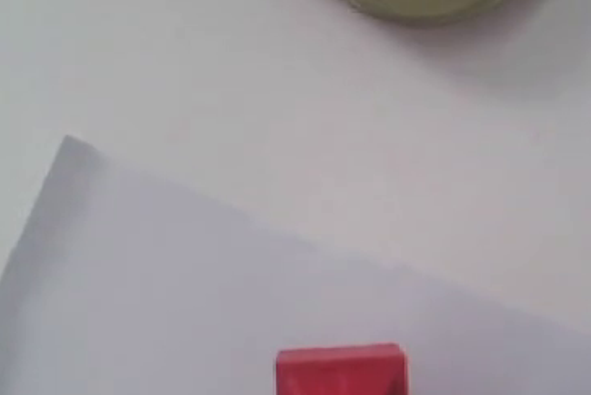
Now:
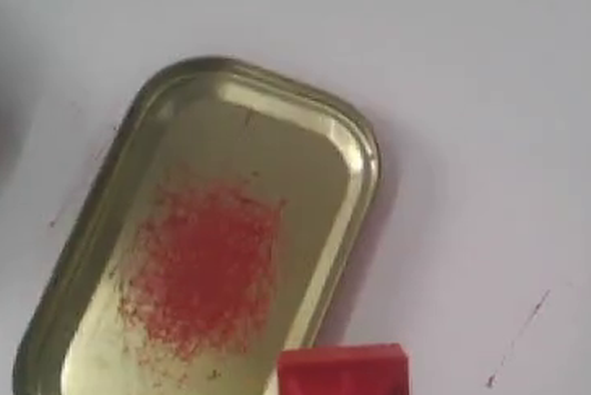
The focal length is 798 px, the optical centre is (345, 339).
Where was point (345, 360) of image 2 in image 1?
moved
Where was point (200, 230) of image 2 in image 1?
out of view
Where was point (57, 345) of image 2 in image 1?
out of view
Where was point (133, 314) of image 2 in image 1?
out of view
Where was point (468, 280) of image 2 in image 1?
out of view
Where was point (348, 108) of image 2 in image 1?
out of view
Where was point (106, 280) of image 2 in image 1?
out of view
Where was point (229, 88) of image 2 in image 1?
out of view
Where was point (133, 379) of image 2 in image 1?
out of view
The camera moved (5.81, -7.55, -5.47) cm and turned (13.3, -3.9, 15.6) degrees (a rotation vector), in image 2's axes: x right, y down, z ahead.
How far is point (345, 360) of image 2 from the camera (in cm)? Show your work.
Match in image 1: it moved, so can't triangulate
Depth by eye: about 12.0 cm
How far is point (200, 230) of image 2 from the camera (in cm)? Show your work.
Match in image 1: out of view, so can't triangulate
Depth by eye: about 27.1 cm
